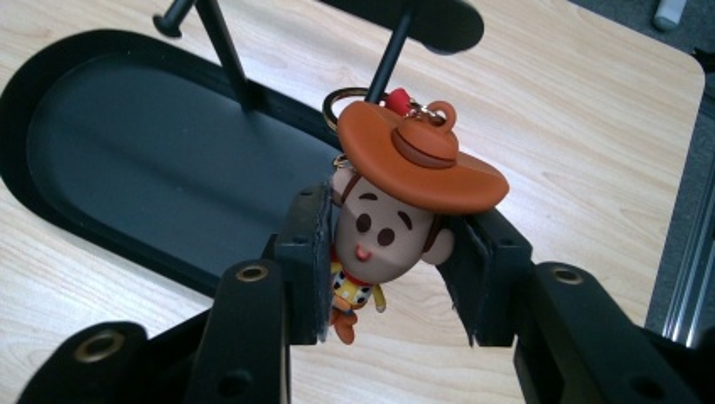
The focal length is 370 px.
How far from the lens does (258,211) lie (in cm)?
28.8

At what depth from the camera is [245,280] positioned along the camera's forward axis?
6.9 cm

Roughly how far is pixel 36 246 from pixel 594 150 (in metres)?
0.460

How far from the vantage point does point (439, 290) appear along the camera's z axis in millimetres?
291

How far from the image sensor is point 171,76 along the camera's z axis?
0.300 m

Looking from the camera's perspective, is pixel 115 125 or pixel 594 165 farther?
pixel 594 165

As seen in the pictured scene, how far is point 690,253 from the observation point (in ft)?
3.394

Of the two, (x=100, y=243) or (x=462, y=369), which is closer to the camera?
(x=100, y=243)

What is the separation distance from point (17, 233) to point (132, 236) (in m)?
0.084

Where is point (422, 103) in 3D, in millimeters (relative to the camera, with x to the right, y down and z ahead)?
(57, -85, 316)

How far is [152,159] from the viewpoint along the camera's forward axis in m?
0.288

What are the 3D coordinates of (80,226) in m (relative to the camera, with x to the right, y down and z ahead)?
(-0.207, 0.019, 0.272)

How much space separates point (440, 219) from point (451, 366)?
0.229m

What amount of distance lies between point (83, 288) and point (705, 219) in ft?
4.736

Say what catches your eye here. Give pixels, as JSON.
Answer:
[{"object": "gold key ring", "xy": [344, 100]}]

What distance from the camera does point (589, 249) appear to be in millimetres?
307

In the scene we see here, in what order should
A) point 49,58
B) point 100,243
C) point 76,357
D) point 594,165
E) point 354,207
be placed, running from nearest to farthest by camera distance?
1. point 76,357
2. point 354,207
3. point 100,243
4. point 49,58
5. point 594,165

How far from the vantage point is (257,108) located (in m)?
0.299
